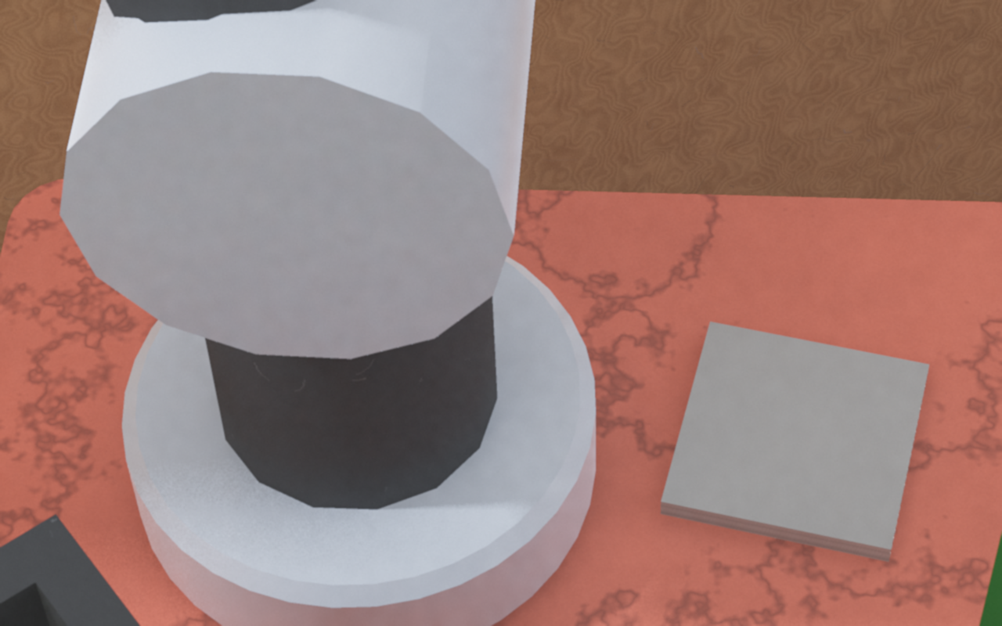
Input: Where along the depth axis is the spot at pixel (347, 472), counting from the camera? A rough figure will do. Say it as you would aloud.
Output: sixty-three centimetres
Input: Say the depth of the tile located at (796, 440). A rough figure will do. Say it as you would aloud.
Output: sixty-eight centimetres
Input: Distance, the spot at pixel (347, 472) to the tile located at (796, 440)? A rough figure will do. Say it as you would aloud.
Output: thirteen centimetres
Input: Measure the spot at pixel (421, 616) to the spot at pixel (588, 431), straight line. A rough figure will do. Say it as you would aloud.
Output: six centimetres
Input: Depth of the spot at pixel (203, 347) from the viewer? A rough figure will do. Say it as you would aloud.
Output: sixty-seven centimetres
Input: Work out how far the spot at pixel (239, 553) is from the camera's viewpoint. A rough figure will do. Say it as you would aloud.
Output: sixty-three centimetres
